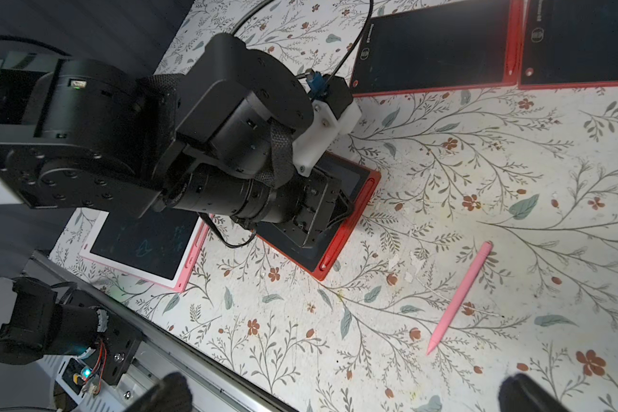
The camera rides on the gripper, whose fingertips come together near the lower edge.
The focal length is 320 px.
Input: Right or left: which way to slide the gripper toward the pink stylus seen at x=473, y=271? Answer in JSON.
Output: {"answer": "right"}
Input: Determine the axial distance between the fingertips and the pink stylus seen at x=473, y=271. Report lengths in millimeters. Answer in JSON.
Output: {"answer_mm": 198}
